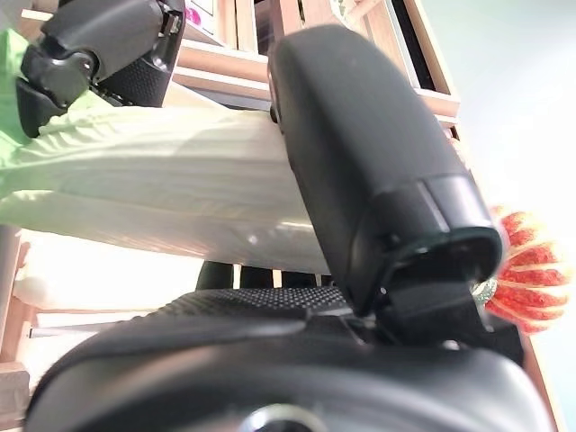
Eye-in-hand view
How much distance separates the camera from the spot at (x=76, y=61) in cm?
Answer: 15.0 cm
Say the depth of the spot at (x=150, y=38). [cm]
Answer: 18.9 cm
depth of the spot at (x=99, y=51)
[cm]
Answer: 15.5 cm
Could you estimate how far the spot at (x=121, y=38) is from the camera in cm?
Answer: 16.4 cm
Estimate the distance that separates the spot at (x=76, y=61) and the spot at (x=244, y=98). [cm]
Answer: 43.7 cm
